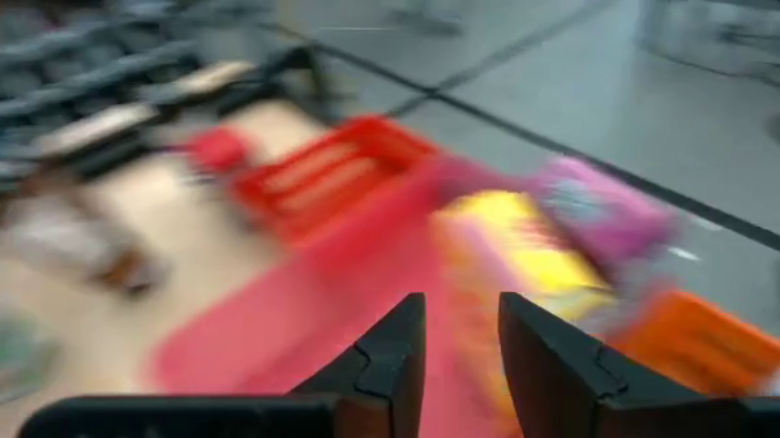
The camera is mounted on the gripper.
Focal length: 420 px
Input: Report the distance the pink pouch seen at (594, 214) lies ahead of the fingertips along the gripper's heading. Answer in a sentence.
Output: In the gripper's forward direction, the gap from the tips to the pink pouch seen at (594, 214) measures 8.7 centimetres.
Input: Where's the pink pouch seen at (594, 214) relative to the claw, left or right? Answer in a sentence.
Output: To bring the tool in line with the pink pouch seen at (594, 214), nudge it right.
